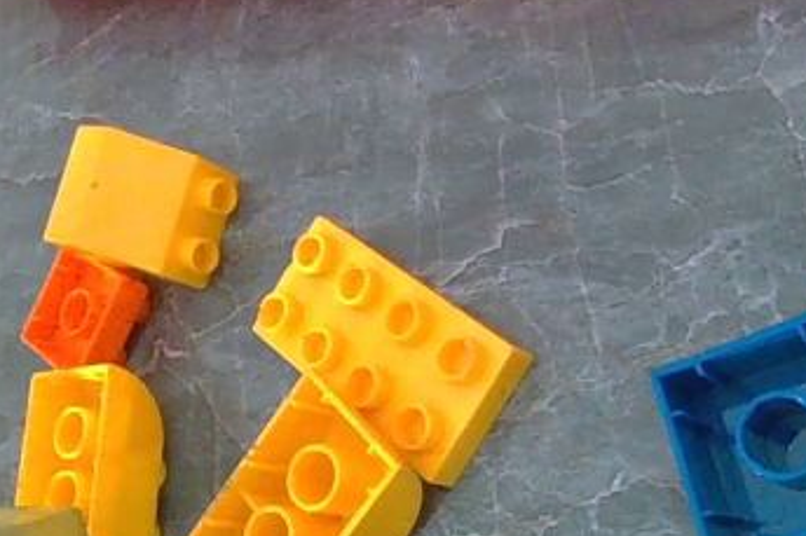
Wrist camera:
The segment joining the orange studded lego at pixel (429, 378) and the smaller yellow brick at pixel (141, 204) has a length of 9.4 centimeters.
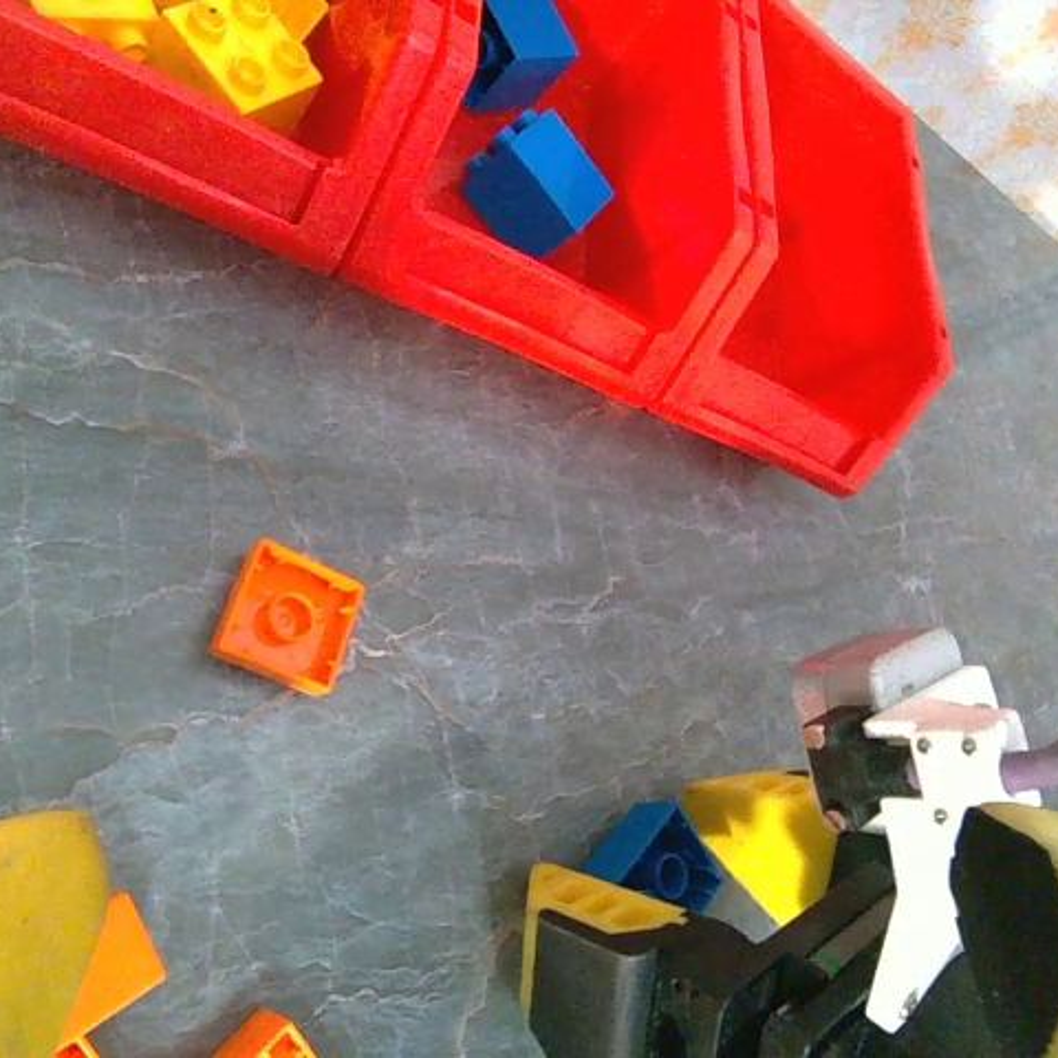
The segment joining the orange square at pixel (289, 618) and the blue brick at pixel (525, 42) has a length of 22.6 centimeters.
